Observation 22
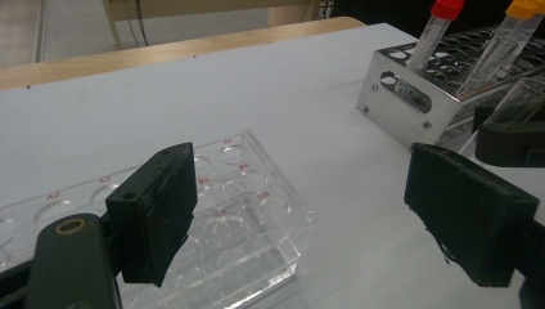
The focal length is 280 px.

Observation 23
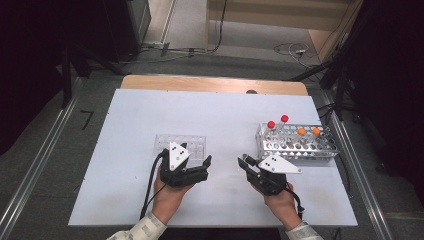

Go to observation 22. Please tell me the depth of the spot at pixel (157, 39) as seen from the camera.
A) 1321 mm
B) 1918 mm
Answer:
B
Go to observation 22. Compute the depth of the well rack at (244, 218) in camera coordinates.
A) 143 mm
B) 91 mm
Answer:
A
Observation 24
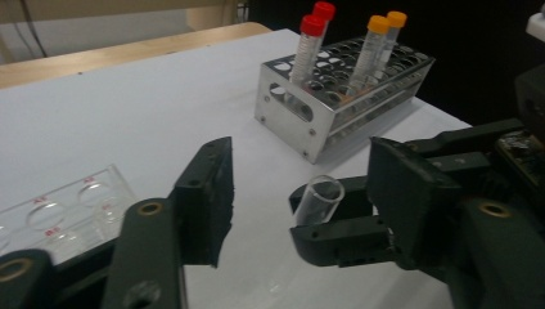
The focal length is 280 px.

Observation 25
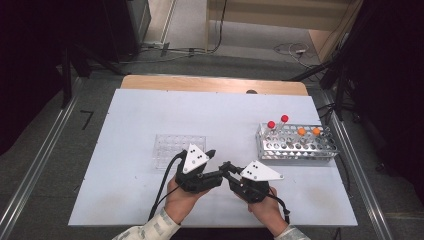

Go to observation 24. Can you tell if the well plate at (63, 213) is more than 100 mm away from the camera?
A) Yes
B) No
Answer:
A
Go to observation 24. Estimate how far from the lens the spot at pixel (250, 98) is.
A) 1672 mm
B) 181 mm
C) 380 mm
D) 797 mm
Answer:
C
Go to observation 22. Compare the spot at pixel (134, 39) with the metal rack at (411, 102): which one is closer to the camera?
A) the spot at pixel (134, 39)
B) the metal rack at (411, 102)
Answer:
B
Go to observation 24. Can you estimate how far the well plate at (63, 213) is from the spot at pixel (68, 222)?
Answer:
7 mm
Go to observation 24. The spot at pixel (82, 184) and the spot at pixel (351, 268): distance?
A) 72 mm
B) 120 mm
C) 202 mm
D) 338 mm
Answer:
C
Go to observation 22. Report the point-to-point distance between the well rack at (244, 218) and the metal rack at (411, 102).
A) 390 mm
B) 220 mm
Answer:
B
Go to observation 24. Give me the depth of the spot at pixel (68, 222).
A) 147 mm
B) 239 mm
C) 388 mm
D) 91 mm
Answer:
A
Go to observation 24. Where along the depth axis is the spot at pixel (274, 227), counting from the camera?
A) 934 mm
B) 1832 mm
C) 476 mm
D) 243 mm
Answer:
D
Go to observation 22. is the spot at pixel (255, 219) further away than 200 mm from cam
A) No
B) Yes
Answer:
A
